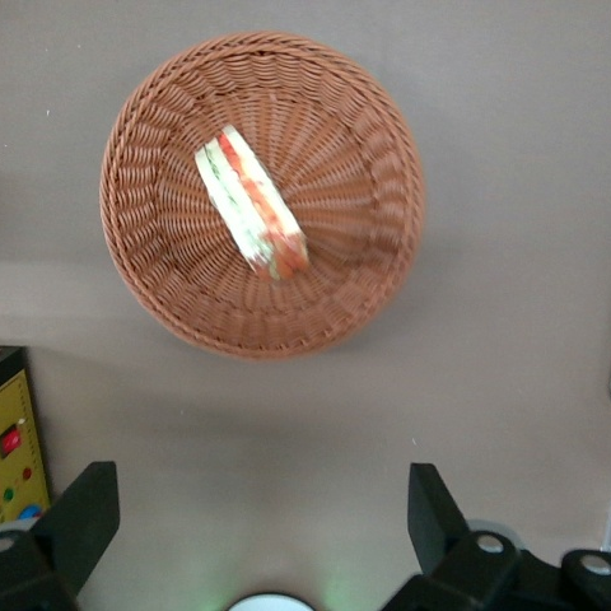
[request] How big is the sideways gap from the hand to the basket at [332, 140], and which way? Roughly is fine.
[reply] Right: 4 centimetres
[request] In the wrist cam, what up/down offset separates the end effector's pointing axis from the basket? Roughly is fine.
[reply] Up: 16 centimetres
